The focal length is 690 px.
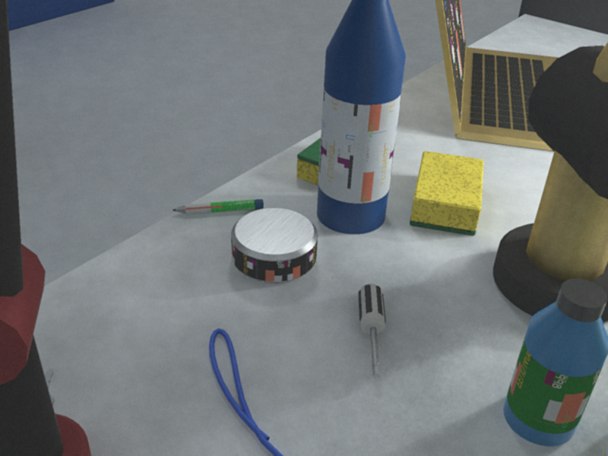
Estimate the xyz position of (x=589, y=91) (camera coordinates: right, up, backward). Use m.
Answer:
(0.224, 0.107, -0.537)

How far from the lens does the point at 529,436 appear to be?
1.698 feet

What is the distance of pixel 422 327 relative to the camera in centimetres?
61.7

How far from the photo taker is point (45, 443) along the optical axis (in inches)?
16.98

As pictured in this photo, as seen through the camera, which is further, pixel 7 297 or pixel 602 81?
pixel 602 81

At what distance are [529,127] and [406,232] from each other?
29.9 cm

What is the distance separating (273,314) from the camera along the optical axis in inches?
24.56

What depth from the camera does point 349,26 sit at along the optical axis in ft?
2.031

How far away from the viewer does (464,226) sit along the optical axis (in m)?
0.728

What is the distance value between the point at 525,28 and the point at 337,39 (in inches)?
30.49

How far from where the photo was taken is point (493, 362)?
0.585 m

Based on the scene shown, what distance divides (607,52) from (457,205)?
0.226 metres

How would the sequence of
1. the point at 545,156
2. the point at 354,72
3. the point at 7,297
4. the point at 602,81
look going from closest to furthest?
1. the point at 7,297
2. the point at 602,81
3. the point at 354,72
4. the point at 545,156

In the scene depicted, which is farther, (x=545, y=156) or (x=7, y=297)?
(x=545, y=156)

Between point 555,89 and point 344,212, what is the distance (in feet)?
0.793

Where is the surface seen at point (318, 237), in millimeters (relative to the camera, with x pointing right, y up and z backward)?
(16, -10, -722)

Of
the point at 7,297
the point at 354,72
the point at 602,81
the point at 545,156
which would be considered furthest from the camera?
the point at 545,156

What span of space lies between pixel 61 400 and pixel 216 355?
12.7cm

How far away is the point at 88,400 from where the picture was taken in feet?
1.760

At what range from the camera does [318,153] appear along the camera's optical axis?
31.57 inches

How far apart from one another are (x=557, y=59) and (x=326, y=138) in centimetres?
22.4

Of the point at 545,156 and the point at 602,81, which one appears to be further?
the point at 545,156

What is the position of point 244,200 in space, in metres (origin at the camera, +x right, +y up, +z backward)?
(-0.066, 0.031, -0.755)
